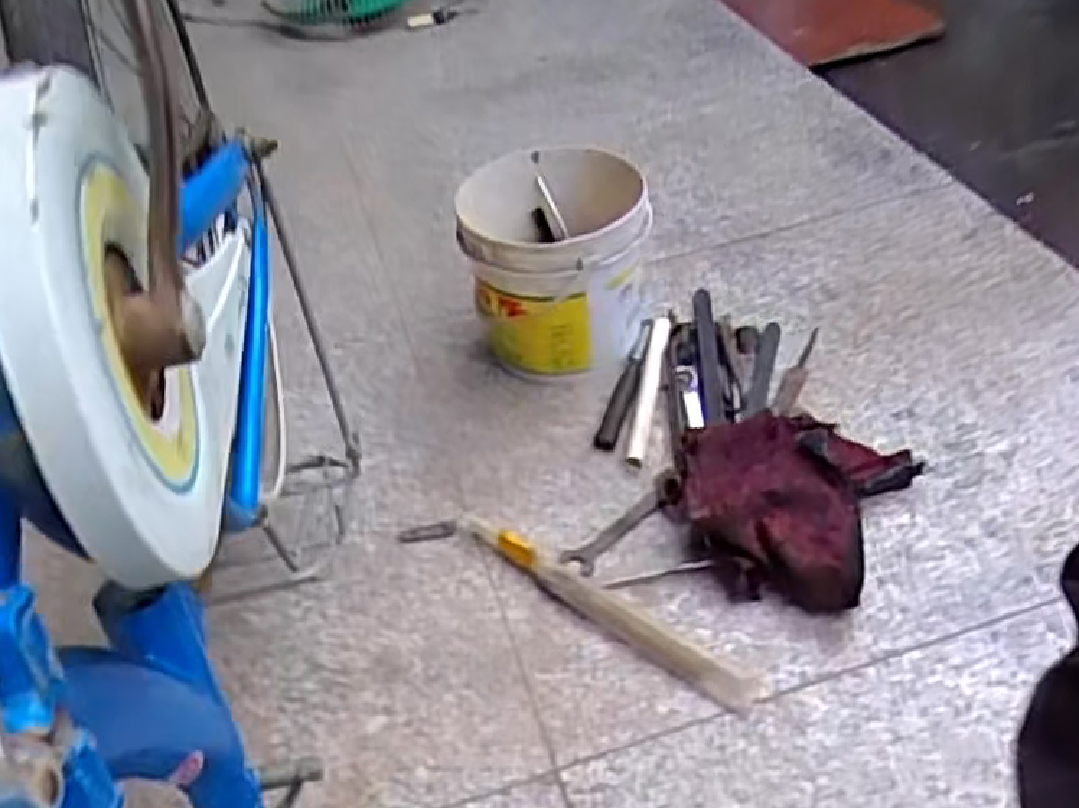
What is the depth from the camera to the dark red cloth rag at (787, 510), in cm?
92.4
